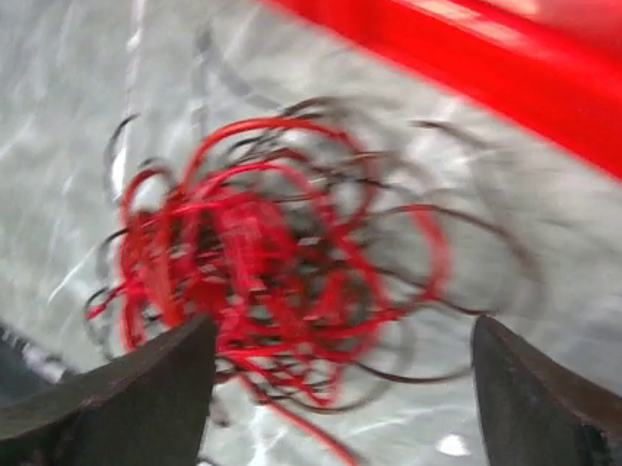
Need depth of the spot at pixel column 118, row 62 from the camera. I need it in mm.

243 mm

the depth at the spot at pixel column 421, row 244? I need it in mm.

191 mm

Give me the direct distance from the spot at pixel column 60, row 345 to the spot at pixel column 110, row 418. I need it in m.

0.243 m

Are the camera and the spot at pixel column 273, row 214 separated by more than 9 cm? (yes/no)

yes

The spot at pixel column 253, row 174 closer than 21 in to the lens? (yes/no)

yes

